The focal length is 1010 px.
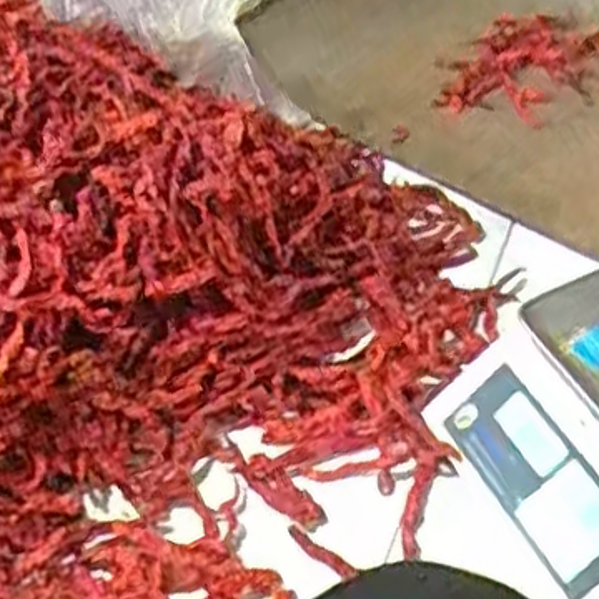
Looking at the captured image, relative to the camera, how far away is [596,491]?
74.0 centimetres

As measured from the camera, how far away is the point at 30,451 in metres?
0.792

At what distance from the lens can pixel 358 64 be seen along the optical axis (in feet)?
4.009

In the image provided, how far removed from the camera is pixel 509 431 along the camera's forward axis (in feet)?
2.565

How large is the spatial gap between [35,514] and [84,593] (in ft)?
0.242

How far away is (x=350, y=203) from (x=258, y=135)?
11.0cm

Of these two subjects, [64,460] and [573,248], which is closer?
[64,460]

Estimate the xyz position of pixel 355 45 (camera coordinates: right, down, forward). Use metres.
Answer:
(0.067, -0.308, 1.214)

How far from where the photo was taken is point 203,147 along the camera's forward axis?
904 millimetres

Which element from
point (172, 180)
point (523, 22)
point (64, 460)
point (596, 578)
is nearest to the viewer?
point (596, 578)

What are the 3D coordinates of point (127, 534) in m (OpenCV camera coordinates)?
(-0.134, 0.183, 0.785)

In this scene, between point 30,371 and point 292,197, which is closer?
point 30,371

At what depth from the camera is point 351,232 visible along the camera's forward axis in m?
0.954

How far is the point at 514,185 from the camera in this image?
1.053 m

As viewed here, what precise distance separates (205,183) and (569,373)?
34.9 centimetres

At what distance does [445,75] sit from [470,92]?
4.3 cm

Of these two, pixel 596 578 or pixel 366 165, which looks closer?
pixel 596 578

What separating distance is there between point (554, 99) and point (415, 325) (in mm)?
372

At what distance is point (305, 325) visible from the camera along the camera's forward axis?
2.876 feet

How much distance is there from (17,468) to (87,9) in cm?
62.0

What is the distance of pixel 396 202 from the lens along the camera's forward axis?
1008mm

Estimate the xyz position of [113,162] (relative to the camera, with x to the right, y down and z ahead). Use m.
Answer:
(-0.168, -0.125, 0.908)

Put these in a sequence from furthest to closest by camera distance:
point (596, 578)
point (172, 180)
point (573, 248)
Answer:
1. point (573, 248)
2. point (172, 180)
3. point (596, 578)
